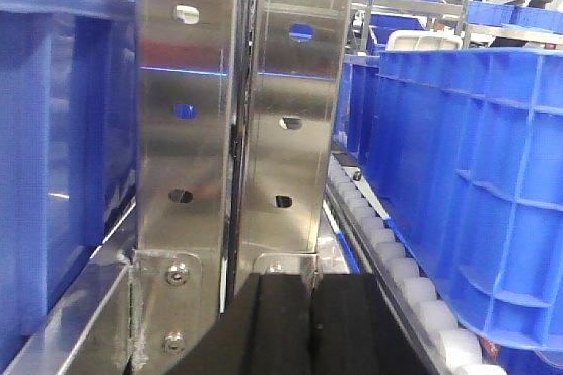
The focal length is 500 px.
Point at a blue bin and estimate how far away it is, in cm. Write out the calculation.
Position in the image: (509, 190)
Endpoints: (502, 49), (502, 344)
Span in the image = 344 - 49 = 295 px
True span ≈ 16.1 cm
Distance = focal length × true span / span in the image = 500 × 16.1 / 295 = 27.3 cm
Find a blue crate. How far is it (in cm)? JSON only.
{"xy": [63, 69], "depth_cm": 23.7}
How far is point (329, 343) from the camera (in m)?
0.083
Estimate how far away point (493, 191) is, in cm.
27.8
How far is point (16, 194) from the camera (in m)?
0.218
